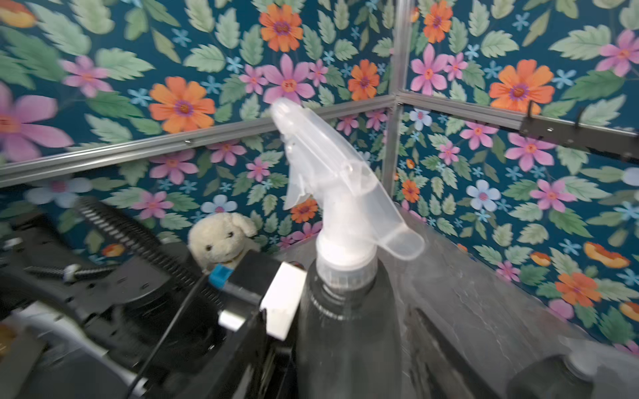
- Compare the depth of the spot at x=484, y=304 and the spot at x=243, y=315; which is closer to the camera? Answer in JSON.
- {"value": "spot at x=243, y=315"}
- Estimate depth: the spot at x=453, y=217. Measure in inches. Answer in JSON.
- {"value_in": 28.8}
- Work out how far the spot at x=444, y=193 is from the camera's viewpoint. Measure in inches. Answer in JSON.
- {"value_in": 29.0}
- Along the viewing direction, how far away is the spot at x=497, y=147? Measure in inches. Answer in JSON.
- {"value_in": 22.3}
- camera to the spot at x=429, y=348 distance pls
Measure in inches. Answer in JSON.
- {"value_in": 2.8}
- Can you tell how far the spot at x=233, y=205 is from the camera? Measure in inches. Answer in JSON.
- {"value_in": 25.1}
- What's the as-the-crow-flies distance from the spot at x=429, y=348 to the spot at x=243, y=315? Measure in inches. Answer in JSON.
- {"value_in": 4.4}
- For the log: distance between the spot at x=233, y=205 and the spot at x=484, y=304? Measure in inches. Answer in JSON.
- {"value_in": 28.0}
